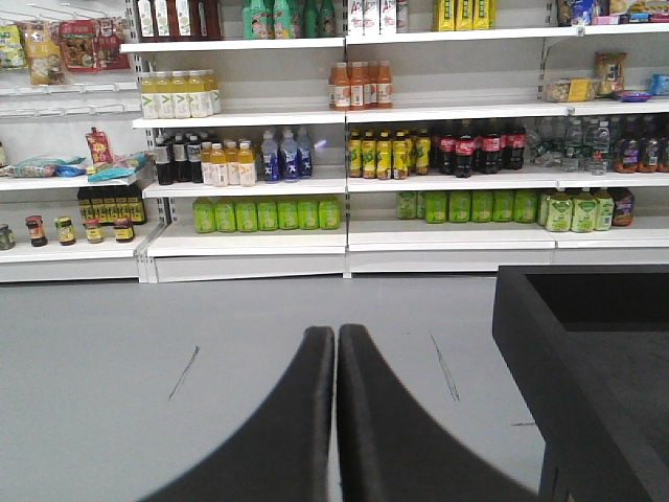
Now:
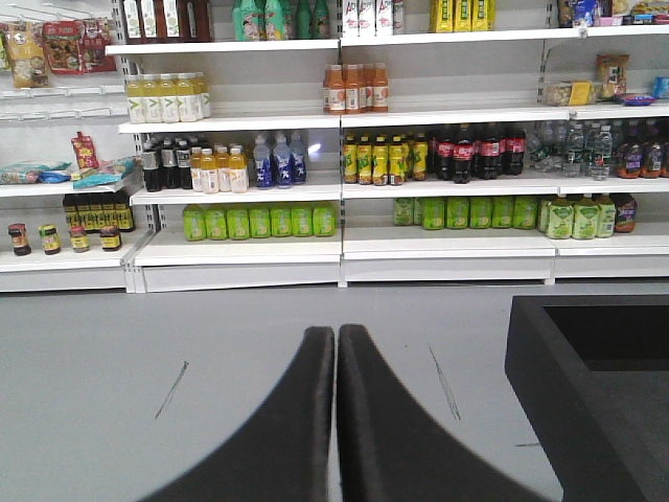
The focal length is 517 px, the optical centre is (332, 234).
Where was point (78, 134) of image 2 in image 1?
[93, 129]
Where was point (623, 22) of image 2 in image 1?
[620, 21]
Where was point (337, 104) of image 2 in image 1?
[342, 100]
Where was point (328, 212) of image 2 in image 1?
[334, 206]
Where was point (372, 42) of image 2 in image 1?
[377, 40]
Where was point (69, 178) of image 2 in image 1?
[84, 171]
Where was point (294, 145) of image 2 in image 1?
[301, 141]
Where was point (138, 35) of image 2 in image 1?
[151, 33]
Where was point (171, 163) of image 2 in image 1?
[183, 158]
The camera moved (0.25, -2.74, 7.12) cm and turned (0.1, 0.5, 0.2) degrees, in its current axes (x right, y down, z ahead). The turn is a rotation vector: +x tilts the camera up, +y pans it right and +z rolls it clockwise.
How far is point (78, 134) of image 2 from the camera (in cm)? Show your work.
In image 1: (93, 129)
Lens distortion: small
Corrected for the turn = (93, 129) rotated by (-0.1, -0.5, -0.2) degrees = (87, 130)
Parallax in x = 87 - 78 = 9 px, too small to triangulate
Depth ~ 233.3 cm
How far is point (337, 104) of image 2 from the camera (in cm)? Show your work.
In image 1: (342, 100)
Lens distortion: small
Corrected for the turn = (342, 100) rotated by (-0.1, -0.5, -0.2) degrees = (337, 101)
Parallax in y = 101 - 104 = -3 px, too small to triangulate
Depth ~ 208.5 cm
